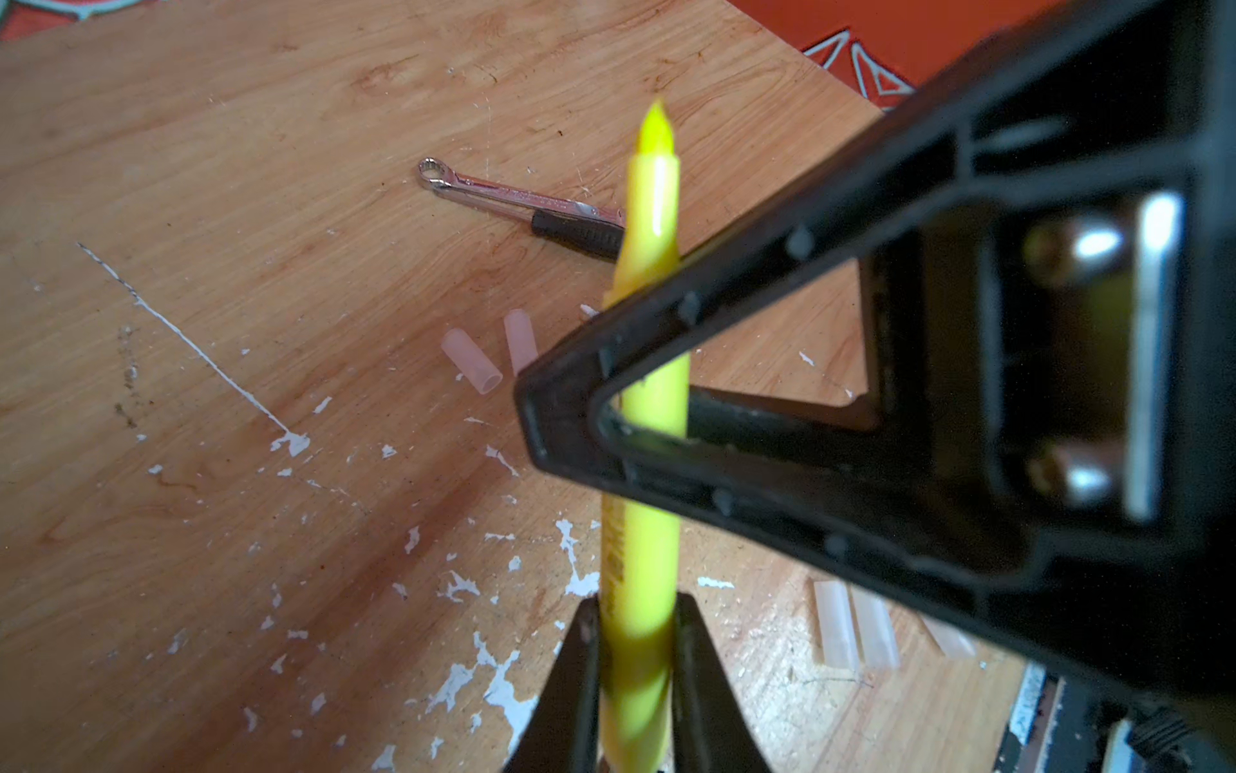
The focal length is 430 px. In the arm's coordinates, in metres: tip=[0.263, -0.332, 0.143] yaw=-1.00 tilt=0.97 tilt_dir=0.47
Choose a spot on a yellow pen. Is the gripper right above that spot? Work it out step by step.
Yellow pen: at (637, 527)
Going straight down, the gripper lands at: (625, 622)
Error right in the image ≈ -0.002 m
Error up in the image ≈ 0.014 m
Image right, in the arm's axes = (cos(yaw), sin(yaw)) = (cos(-1.00), sin(-1.00)) = (0.540, -0.841)
Image up, in the arm's axes = (-sin(yaw), cos(yaw)) = (0.841, 0.540)
Move = error right × image right + error up × image up = -0.002 × (0.540, -0.841) + 0.014 × (0.841, 0.540) = (0.011, 0.009) m
Target = tip + move = (0.263, -0.332) + (0.011, 0.009) = (0.274, -0.323) m
Distance to move = √(0.011² + 0.009²) = 0.014 m
Lined up (within 0.02 m)? 0.014 < 0.02, so yes
